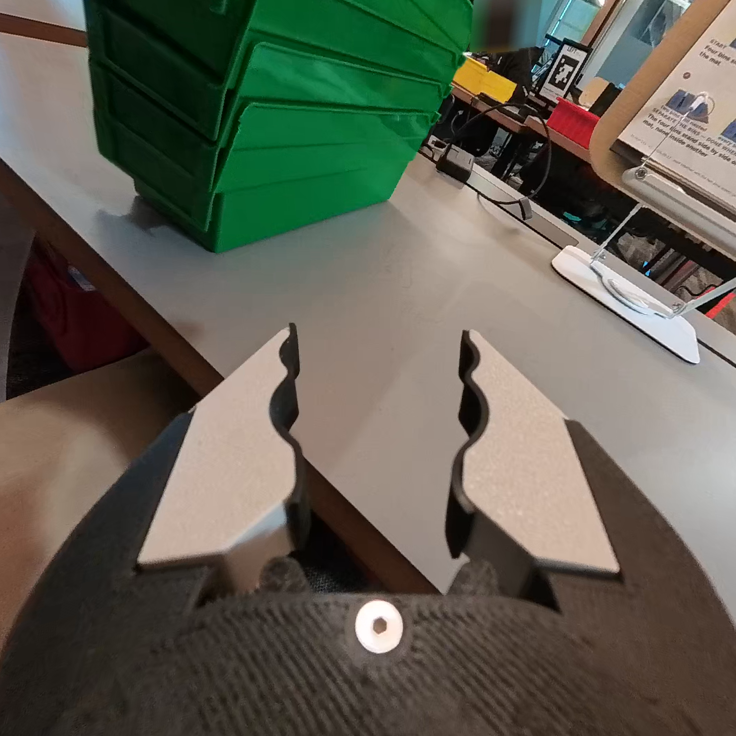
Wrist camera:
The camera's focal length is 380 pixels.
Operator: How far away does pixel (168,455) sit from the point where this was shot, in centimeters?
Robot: 8.1 centimeters
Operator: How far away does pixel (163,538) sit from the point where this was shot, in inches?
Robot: 2.6 inches
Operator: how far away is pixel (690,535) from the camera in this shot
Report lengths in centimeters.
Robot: 25.4 centimeters
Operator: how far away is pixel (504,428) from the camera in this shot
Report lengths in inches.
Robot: 3.4 inches
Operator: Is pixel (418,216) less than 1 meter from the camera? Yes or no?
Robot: yes
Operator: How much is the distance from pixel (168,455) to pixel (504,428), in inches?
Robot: 2.9 inches
